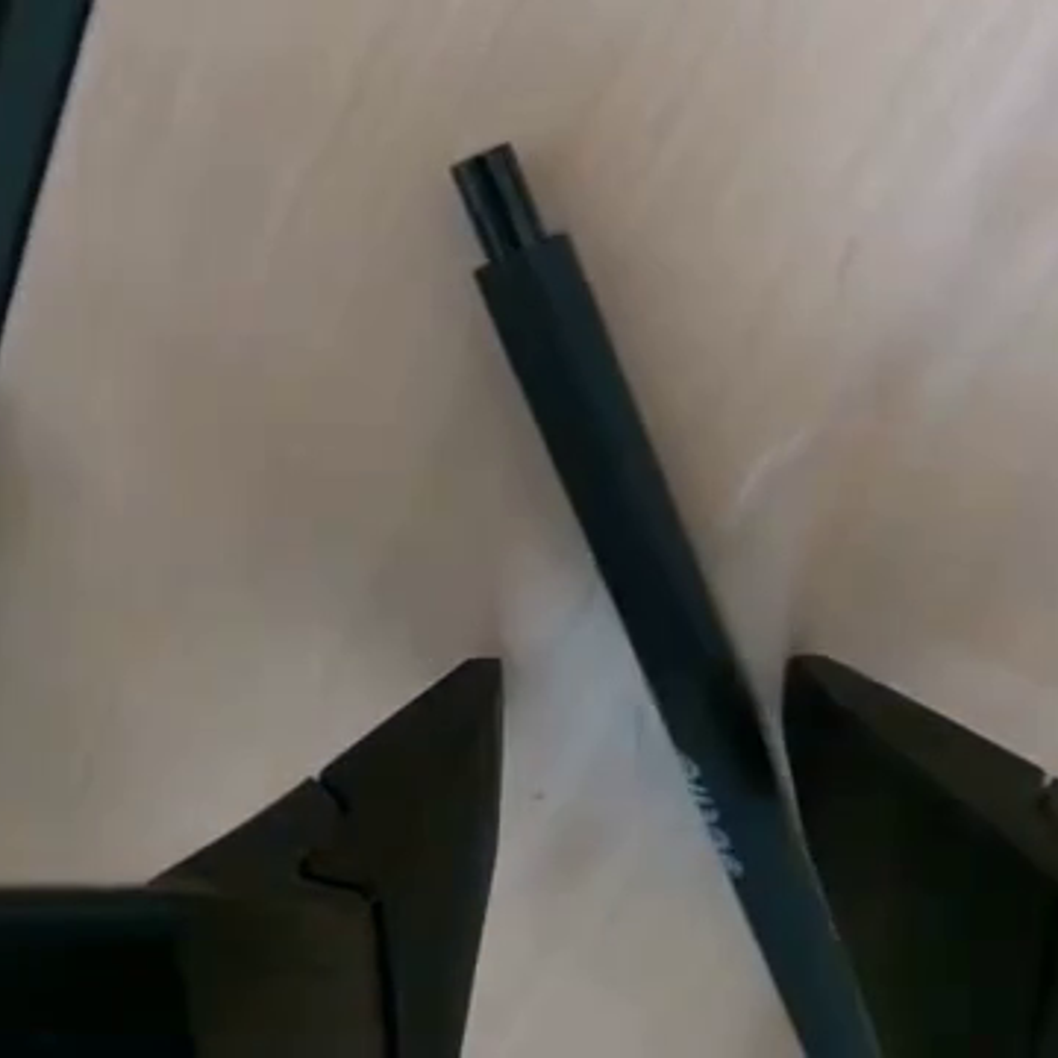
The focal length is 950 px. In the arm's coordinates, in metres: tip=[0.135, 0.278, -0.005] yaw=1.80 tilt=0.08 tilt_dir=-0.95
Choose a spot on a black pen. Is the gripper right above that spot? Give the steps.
Black pen: pixel (621, 559)
Spot straight below the gripper: (642, 695)
Offset right in the picture ~ -0.003 m
Offset up in the picture ~ 0.018 m
Picture right, in the arm's axes = (cos(yaw), sin(yaw)) = (cos(1.80), sin(1.80)) = (-0.227, 0.974)
Picture up, in the arm's axes = (-sin(yaw), cos(yaw)) = (-0.974, -0.227)
Move = offset right * picture right + offset up * picture up = -0.003 * (-0.227, 0.974) + 0.018 * (-0.974, -0.227) = (-0.017, -0.007) m
New position = tip + move = (0.135, 0.278) + (-0.017, -0.007) = (0.118, 0.271) m
Length of the move = sqrt((-0.017)**2 + (-0.007)**2) = 0.018 m
Lined up (within 0.02 m)? 0.018 < 0.02, so yes
